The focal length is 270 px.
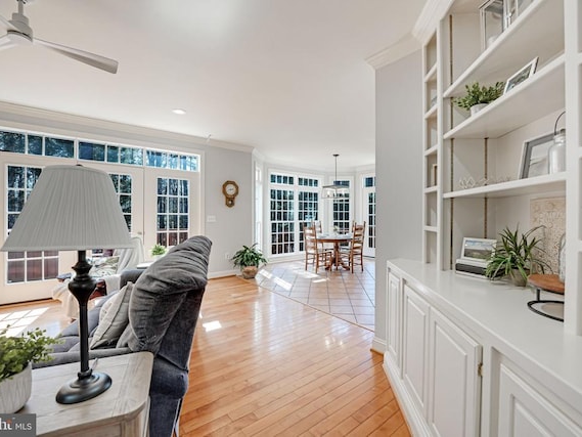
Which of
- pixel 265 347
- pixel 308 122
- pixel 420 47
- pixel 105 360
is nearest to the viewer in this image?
pixel 105 360

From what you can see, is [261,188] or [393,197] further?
[261,188]

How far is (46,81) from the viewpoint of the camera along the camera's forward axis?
2.83 m

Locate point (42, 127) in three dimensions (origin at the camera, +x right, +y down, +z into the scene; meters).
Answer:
(-3.38, -1.24, 3.66)

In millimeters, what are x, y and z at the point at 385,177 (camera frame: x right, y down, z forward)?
(835, -362, 2358)

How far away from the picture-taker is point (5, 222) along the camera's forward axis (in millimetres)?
3504

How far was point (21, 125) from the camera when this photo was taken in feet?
11.6

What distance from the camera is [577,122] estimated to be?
0.83m

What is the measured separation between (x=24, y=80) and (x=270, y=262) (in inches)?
205

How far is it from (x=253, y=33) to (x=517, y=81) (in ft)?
5.73

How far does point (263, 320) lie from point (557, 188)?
9.16ft

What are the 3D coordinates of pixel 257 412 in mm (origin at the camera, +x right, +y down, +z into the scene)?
(-210, 1215, 1668)

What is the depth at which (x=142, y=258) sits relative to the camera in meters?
3.61

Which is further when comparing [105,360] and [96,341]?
[96,341]

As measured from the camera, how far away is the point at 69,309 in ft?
8.89

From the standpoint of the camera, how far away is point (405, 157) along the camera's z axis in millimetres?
2232

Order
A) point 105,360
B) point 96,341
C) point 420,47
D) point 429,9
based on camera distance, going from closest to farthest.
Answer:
point 105,360, point 96,341, point 429,9, point 420,47

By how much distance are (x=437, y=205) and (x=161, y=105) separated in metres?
3.42

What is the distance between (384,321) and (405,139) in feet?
5.21

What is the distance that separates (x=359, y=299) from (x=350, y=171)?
4.84 metres

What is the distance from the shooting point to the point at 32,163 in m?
3.67

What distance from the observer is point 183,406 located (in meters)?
1.74

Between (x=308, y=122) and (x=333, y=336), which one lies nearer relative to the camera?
(x=333, y=336)
